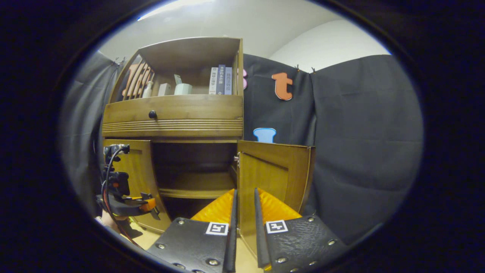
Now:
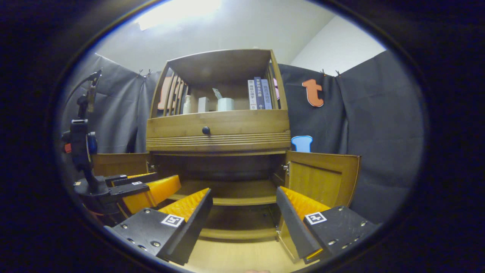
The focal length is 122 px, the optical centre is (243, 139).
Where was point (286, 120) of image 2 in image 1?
[239, 107]
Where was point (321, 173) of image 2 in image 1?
[268, 166]
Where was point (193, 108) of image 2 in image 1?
[153, 94]
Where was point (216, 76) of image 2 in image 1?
[182, 63]
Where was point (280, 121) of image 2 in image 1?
[232, 108]
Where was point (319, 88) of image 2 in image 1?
[289, 81]
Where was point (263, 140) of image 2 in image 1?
[210, 126]
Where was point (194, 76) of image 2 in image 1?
[160, 63]
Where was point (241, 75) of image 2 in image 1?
[208, 63]
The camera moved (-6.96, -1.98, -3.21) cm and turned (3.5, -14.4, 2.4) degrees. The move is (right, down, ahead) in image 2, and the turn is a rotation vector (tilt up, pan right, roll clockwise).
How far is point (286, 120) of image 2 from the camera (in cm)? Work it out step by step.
Same point in image 1: (239, 107)
Lens distortion: too large to triangulate
Estimated depth ≈ 38.8 cm
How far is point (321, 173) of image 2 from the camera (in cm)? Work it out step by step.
Same point in image 1: (268, 166)
Lens distortion: too large to triangulate
Estimated depth ≈ 20.4 cm
